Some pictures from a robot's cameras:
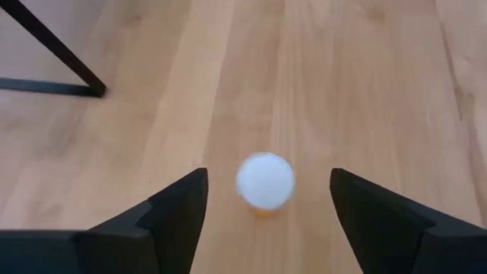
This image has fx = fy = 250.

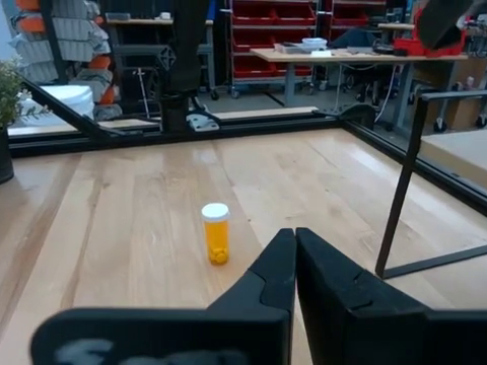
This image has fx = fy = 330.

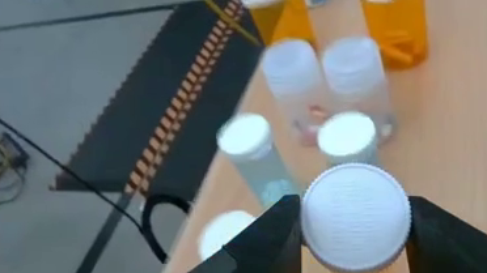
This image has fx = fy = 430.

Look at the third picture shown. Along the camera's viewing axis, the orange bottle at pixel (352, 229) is 9.3 centimeters out.
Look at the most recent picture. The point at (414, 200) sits 9.7 centimeters from the camera.
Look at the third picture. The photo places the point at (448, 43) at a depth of 28.1 centimeters.
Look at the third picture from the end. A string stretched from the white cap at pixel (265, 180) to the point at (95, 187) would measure 13.9 centimeters.
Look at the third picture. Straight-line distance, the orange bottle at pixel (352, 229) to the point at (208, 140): 174.8 centimeters.
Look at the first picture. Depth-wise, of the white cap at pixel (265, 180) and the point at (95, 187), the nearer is the white cap at pixel (265, 180).
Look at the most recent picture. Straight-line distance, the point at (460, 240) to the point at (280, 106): 19.2 centimeters.
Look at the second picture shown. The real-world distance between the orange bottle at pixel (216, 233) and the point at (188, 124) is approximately 39.5 centimeters.
